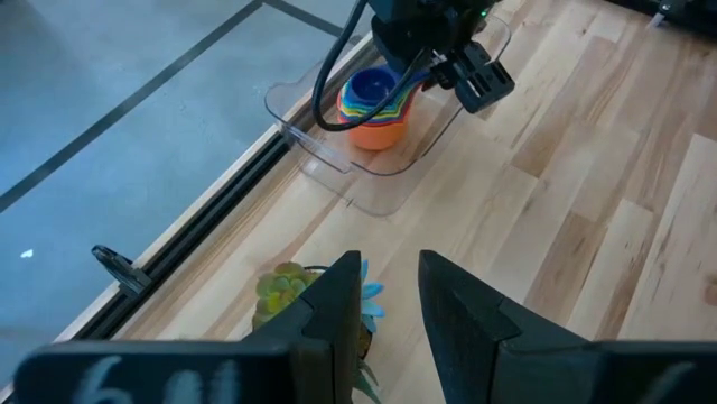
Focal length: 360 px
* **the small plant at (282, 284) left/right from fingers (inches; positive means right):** -2.9
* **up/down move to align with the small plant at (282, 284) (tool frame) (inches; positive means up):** -4.2
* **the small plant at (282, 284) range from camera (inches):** 11.7
